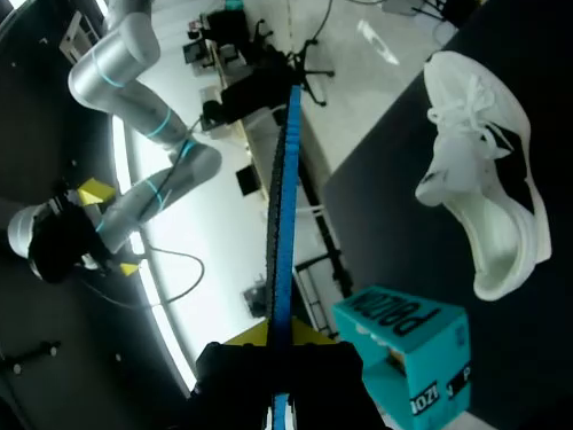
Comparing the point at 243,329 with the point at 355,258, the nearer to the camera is the point at 355,258.
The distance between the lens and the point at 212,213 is three hundred ten centimetres.
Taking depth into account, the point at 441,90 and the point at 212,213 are three hundred twelve centimetres apart.
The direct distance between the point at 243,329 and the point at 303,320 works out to eighty-four centimetres.
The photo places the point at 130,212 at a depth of forty-four centimetres.
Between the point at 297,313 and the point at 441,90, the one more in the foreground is the point at 441,90.
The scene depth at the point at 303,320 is two hundred seventy centimetres.
